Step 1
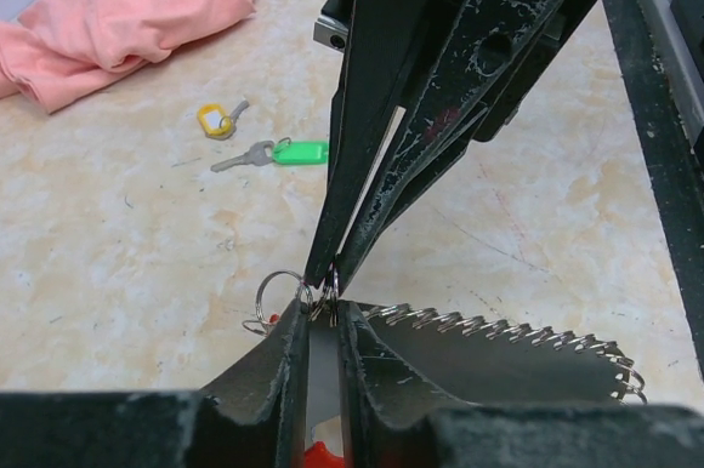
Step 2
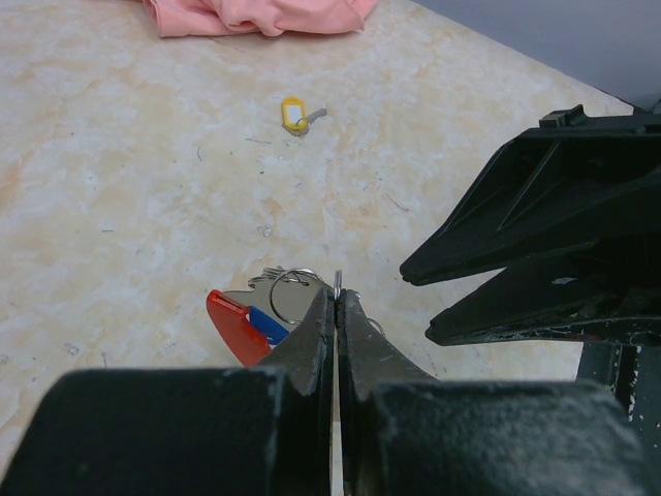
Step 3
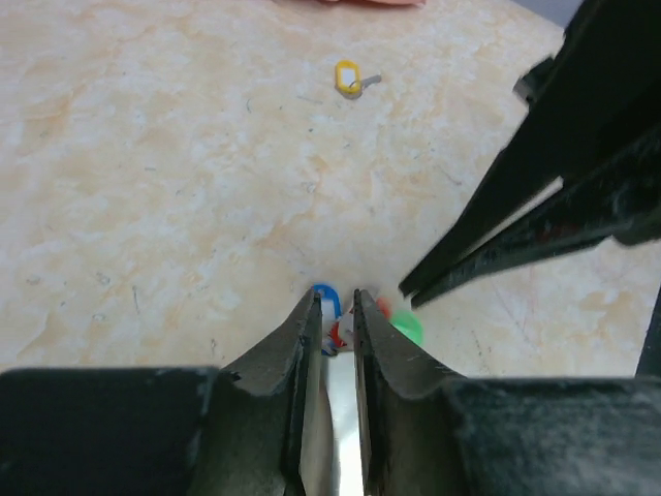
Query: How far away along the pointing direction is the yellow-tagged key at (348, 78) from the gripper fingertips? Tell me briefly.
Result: 11.4 inches forward.
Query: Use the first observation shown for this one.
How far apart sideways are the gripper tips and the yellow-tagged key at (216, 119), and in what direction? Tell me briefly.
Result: Just about 3.7 inches to the left.
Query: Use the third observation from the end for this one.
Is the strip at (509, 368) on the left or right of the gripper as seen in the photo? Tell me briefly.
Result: Right.
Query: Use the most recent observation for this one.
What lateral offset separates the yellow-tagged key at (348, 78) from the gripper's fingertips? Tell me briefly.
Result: 0.3 inches to the right to line up with the yellow-tagged key at (348, 78).
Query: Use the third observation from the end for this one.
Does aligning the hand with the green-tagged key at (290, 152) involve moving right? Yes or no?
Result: no
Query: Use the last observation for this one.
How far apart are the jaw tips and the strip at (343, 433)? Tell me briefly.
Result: Roughly 4.4 inches.
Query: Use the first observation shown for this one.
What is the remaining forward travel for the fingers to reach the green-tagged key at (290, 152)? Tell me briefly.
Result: About 8.3 inches.
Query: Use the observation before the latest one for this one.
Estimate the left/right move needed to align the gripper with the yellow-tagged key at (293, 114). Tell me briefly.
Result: 1.8 inches to the left, approximately.
